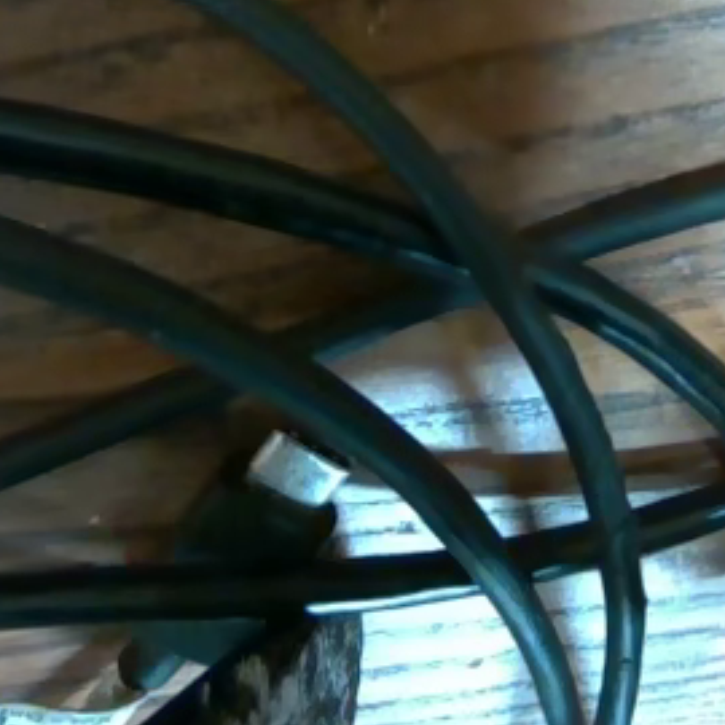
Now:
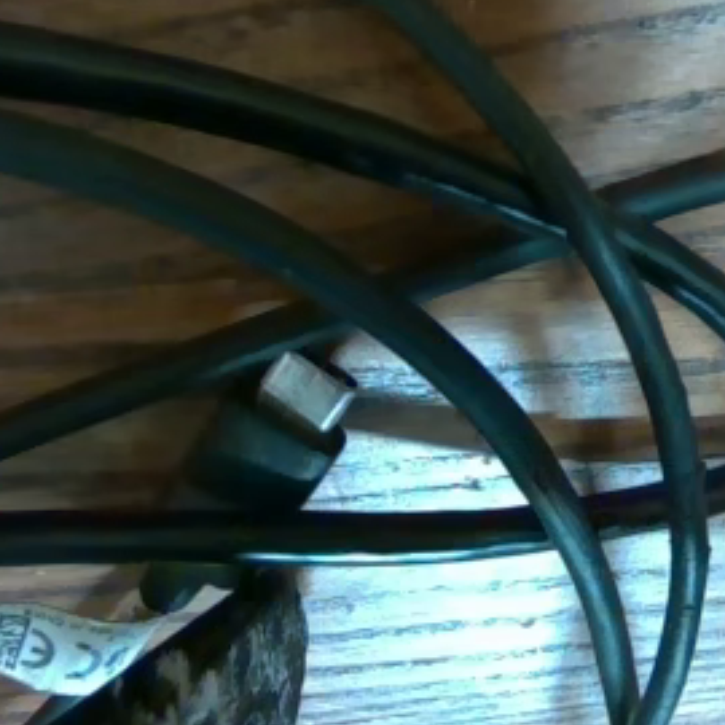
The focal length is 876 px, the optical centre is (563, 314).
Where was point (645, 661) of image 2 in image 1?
[592, 697]
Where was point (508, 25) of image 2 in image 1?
[411, 52]
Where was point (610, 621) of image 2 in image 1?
[549, 660]
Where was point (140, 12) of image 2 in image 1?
[3, 49]
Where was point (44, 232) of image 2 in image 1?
out of view
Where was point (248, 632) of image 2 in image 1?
on the gripper
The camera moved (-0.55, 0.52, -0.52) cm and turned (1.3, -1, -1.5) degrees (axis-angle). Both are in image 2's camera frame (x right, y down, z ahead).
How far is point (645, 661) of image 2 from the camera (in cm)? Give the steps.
Match in image 1: (592, 697)
Lens distortion: small
Without the rotation = (592, 697) rotated by (-1.3, 1, 1.5) degrees = (597, 722)
Parallax in y = 722 − 661 = 61 px
Pixels from centre = 722 − 314 = 408 px
Depth = (focal length × move down − pixels from centre × move ahead) / parallax = (876 × 0.52 − 408 × (-0.52)) / 61 = (455.52 − (-212.16)) / 61 = 667.68 / 61 = 10.9 cm
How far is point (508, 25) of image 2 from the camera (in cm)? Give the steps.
Match in image 1: (411, 52)
Lens distortion: small
Without the rotation = (411, 52) rotated by (-1.3, 1, 1.5) degrees = (434, 71)
Parallax in x = 434 − 508 = -74 px
Pixels from centre = 434 − 563 = -129 px
Depth = (focal length × move right − pixels from centre × move ahead) / parallax = (876 × (-0.55) − (-129) × (-0.52)) / (-74) = (-481.8 − 67.08) / (-74) = -548.88 / (-74) = 7.4 cm
